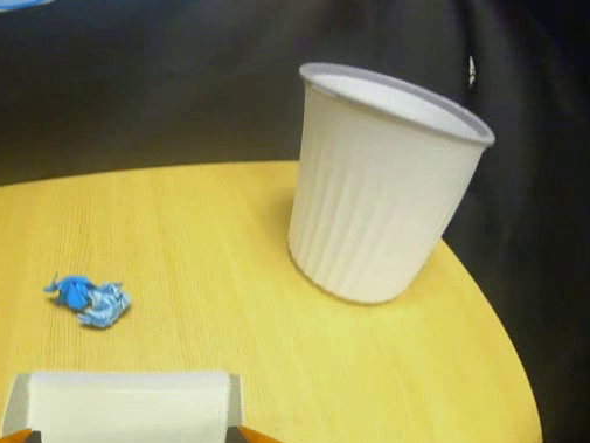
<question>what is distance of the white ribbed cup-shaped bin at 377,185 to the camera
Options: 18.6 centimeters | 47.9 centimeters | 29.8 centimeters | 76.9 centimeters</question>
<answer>29.8 centimeters</answer>
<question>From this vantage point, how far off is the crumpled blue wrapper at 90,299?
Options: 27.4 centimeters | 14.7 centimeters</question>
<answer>27.4 centimeters</answer>
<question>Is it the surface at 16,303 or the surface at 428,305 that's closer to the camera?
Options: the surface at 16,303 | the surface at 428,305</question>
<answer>the surface at 16,303</answer>
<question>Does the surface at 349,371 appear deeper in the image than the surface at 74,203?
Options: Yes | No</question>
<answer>No</answer>
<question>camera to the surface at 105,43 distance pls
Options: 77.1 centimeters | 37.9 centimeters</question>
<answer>37.9 centimeters</answer>
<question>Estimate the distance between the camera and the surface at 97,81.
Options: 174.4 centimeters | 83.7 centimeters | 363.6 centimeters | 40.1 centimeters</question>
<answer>40.1 centimeters</answer>
